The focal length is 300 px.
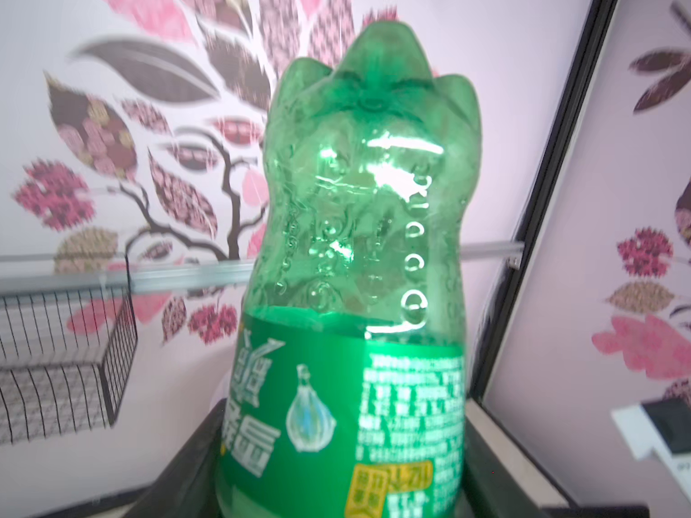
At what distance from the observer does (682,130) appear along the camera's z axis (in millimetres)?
536

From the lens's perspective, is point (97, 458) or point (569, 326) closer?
point (97, 458)

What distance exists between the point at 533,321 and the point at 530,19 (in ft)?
2.030

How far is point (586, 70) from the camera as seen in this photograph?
63.3cm

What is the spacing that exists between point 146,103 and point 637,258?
862 mm

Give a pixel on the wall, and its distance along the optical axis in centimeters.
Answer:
(102, 126), 36.4 centimeters

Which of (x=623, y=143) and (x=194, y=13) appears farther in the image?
(x=623, y=143)

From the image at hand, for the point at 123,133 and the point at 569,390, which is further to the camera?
the point at 569,390

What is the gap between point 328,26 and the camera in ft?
1.402

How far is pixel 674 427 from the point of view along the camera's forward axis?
0.734 ft

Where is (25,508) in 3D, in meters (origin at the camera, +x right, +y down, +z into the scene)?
(-0.551, 0.399, 0.514)

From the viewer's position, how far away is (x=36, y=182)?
1.176 ft

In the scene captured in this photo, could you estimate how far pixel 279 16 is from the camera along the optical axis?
0.398 m

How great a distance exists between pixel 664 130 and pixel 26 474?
48.18 inches

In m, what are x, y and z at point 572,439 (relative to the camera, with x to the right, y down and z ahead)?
(0.507, 0.378, 0.731)

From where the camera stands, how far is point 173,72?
0.373 meters

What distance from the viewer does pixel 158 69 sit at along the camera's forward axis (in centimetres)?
36.5

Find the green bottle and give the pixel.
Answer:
[360,229]

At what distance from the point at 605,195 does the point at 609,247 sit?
3.93 inches
